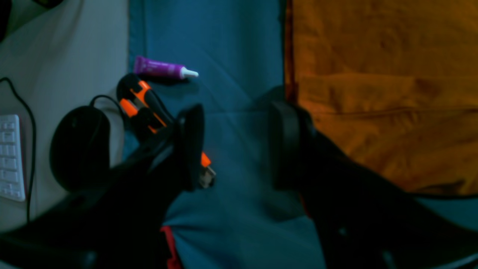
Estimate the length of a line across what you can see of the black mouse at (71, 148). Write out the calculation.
Actual span ~ 6.6 cm
Edge pixels: (50, 148), (108, 149)
Apparent span = sqrt((108 - 50)**2 + (149 - 148)**2) = 58 px
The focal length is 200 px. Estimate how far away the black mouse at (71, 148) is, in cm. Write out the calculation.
Distance from the camera = focal length * actual span / apparent span = 200 * 6.6 / 58 = 22.8 cm
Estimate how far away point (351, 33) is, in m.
0.197
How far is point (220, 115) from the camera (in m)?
0.224
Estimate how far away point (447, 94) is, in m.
0.172
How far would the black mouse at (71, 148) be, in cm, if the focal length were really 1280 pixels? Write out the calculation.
Distance from the camera = focal length * actual span / apparent span = 1280 * 6.6 / 58 = 145.7 cm
